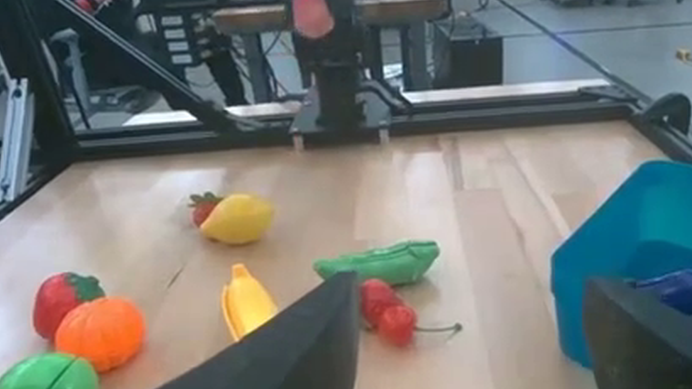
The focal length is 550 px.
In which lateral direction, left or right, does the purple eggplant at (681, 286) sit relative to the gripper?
right
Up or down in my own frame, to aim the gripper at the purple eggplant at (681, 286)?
down
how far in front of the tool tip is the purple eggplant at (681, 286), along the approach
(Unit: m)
0.219 m
